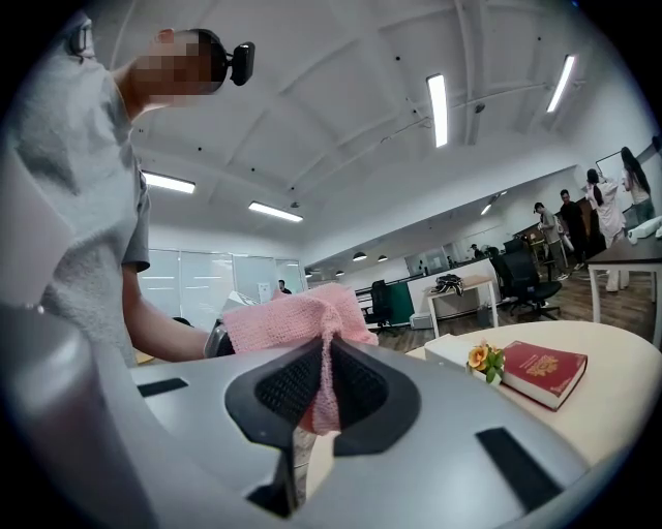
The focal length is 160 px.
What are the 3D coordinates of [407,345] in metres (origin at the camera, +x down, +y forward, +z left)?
(1.371, 2.223, -1.234)

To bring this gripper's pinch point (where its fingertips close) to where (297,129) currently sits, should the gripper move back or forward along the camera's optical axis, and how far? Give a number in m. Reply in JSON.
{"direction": "forward", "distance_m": 2.040}

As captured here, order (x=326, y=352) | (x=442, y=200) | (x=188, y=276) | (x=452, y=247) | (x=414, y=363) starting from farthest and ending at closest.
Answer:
(x=452, y=247)
(x=442, y=200)
(x=188, y=276)
(x=326, y=352)
(x=414, y=363)

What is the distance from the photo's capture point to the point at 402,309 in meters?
3.072

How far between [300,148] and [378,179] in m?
1.973

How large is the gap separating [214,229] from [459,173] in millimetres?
5527

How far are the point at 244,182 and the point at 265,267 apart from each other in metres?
2.063

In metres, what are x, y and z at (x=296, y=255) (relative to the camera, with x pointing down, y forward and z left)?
(-0.195, 4.761, 1.092)

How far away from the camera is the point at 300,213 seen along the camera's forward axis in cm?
438.6

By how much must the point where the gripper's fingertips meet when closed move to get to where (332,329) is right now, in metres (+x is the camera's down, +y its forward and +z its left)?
(-0.003, 0.004, -0.008)

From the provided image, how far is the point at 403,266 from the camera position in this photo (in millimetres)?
4769

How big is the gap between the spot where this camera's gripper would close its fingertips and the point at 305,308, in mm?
25

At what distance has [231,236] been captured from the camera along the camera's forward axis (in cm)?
330.9

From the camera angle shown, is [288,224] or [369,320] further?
[288,224]

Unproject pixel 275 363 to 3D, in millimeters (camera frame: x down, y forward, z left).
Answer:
(52, 69, 28)

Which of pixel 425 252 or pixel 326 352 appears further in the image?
pixel 425 252

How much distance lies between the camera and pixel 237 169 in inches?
99.27

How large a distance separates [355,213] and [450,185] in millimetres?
2307

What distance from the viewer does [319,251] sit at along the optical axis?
453.7 centimetres

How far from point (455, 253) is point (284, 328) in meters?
5.315

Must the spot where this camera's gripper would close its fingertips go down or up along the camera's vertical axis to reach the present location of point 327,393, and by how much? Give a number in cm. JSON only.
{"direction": "down", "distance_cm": 4.2}

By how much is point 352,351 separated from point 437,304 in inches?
132.78

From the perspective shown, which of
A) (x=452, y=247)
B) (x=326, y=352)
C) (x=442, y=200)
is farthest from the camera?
(x=452, y=247)

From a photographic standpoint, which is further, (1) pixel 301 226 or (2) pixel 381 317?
(1) pixel 301 226

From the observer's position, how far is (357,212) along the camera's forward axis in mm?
3847

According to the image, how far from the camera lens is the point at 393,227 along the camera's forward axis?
11.069 feet

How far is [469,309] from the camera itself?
2298 millimetres
